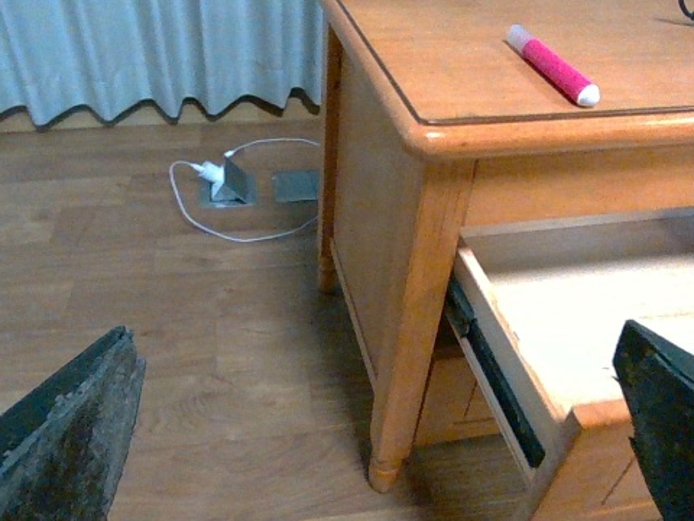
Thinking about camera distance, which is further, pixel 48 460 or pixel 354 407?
pixel 354 407

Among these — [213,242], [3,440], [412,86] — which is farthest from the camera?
[213,242]

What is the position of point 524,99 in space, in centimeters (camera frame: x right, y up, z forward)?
(11.9, 10.9, 39.2)

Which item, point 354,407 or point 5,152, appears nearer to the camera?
point 354,407

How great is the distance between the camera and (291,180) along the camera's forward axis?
4.004 feet

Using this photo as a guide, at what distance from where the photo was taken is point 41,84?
129.5 centimetres

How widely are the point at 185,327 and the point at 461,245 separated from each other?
55.1 centimetres

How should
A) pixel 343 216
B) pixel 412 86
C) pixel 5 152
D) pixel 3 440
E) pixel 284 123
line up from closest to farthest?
pixel 3 440
pixel 412 86
pixel 343 216
pixel 5 152
pixel 284 123

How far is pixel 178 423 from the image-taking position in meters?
0.761

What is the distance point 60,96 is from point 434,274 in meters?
1.202

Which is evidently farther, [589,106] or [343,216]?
[343,216]

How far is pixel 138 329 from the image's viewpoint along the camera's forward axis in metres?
0.878

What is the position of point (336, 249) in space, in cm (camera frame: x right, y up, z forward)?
(-1.7, 1.7, 85.8)

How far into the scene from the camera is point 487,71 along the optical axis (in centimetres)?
41.5

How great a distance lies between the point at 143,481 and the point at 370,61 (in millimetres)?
558

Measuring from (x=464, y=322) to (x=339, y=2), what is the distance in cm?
31.8

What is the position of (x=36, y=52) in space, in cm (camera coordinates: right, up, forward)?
(-70.6, 47.2, 124.9)

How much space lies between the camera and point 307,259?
1.034m

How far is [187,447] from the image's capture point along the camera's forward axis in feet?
2.410

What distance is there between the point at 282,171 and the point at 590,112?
0.916 metres

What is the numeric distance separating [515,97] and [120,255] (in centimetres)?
80.2

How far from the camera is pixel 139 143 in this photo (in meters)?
1.287

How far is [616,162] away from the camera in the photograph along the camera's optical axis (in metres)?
0.432
